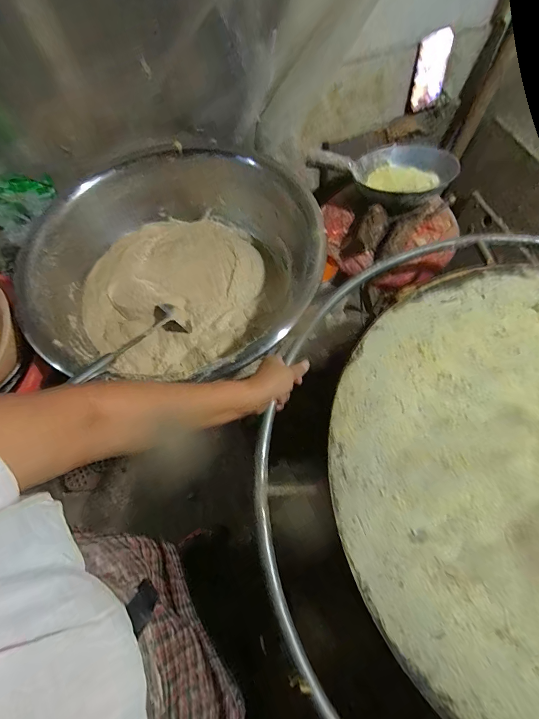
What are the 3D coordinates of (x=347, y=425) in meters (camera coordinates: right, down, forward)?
(0.106, 0.090, 0.459)

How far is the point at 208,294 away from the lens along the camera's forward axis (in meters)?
0.767

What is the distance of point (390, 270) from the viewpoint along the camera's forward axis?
744mm

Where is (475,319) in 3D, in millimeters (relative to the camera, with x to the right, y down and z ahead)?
(318, -62, 516)

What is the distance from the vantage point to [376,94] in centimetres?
86.9

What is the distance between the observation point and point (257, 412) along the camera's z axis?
48.6 cm

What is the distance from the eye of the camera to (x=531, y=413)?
446 millimetres

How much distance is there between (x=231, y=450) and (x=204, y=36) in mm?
1176

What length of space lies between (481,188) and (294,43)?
65.5 cm

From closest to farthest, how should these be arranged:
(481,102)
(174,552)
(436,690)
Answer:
(436,690) < (174,552) < (481,102)

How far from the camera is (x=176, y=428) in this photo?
39.8 cm

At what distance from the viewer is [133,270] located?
0.804 meters

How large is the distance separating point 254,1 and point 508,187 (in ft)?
2.560

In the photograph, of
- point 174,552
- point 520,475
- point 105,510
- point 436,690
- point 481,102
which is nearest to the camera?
point 436,690

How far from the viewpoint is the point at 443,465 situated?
42.7cm

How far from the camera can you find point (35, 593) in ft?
0.646

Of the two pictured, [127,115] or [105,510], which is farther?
[105,510]

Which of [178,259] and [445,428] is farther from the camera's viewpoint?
[178,259]

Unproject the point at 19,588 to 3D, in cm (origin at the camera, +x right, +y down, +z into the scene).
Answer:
(-14.3, 13.1, 19.2)

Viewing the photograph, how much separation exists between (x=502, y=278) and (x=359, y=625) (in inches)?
35.52

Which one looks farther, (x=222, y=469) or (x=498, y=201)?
(x=222, y=469)

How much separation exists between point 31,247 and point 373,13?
2.650ft

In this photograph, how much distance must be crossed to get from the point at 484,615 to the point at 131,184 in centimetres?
99.5
